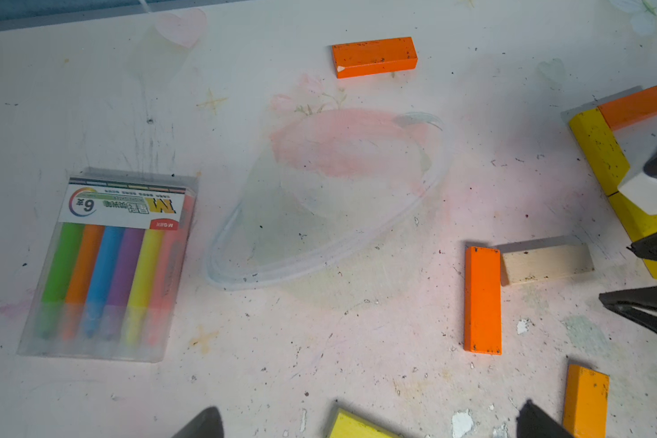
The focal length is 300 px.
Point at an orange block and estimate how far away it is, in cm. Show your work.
Position in the image: (362, 58)
Edge pixels: (334, 62), (415, 52)
Span in pixels = sqrt((415 - 334)**2 + (62 - 52)**2) = 82 px
Actual span ~ 8.8 cm
Distance from the camera = focal length * actual span / span in pixels = 300 * 8.8 / 82 = 32.2 cm
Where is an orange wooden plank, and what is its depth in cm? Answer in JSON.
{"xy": [585, 402], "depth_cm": 25.6}
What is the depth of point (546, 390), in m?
0.269
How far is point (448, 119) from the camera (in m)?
0.326
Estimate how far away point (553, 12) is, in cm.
37.8
